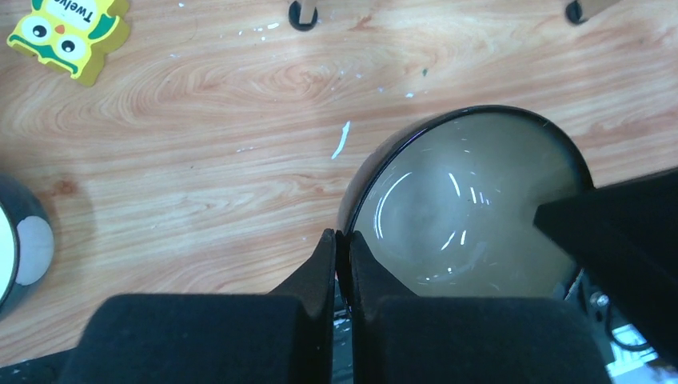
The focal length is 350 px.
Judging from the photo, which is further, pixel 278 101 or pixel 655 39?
pixel 655 39

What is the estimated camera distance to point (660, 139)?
344 millimetres

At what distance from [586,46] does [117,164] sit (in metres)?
0.426

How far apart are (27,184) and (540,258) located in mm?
335

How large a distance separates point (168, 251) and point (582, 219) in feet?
0.865

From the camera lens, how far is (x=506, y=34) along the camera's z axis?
1.026 ft

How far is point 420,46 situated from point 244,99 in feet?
0.515

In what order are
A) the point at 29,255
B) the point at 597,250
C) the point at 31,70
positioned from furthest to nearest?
the point at 31,70, the point at 29,255, the point at 597,250

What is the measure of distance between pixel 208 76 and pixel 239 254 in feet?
0.461

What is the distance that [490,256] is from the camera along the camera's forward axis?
0.599 feet

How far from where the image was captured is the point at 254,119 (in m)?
0.272

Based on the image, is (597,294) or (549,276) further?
(597,294)

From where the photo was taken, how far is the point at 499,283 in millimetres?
180

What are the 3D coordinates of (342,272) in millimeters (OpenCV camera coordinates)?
(-1, 28, 126)

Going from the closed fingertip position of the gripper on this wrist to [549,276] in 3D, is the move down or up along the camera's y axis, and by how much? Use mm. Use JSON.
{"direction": "down", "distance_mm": 22}

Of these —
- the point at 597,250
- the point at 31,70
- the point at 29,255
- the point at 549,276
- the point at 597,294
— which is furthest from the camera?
the point at 597,294

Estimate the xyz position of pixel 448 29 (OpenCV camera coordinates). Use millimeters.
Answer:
(92, -147, 302)

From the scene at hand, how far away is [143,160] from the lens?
0.257 meters

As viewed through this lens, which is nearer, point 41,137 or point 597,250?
point 597,250

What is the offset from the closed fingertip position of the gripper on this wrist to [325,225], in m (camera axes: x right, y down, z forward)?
(-0.016, 0.006, 0.133)

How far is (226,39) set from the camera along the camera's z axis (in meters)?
0.269

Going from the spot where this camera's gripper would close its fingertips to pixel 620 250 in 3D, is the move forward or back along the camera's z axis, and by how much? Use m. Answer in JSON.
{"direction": "back", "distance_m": 0.021}

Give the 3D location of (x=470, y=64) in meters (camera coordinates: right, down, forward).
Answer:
(0.112, -0.117, 0.306)

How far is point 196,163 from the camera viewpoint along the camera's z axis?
26.4 centimetres

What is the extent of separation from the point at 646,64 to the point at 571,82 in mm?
90

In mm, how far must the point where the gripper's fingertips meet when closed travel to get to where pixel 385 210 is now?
43

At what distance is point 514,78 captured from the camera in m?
0.314
